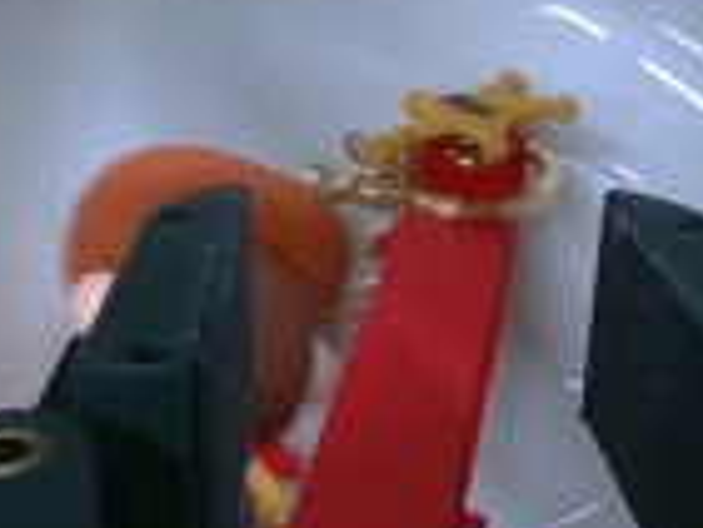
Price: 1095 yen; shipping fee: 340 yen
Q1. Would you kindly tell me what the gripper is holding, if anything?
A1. The gripper does not appear to be holding anything, as its jaws are open.

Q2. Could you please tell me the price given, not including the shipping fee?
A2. The price given is 1095 yen.

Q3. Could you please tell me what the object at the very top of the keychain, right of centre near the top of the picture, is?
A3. It is a yellow star-shaped charm with rounded tips.

Q4. What's the depth of the flat red strap at pixel [391, 445] in this frame? Reply in plain English.
A4. The flat red strap at pixel [391, 445] sits about 120 millimetres away.

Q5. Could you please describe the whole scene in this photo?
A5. A keychain with a flat red strap, a gold-coloured ring and chain, a yellow star-shaped charm and a figure with an orange-brown hat lies on a shiny, pale surface. Two dark gripper jaws reach in from the left and right sides. The picture is somewhat blurry.

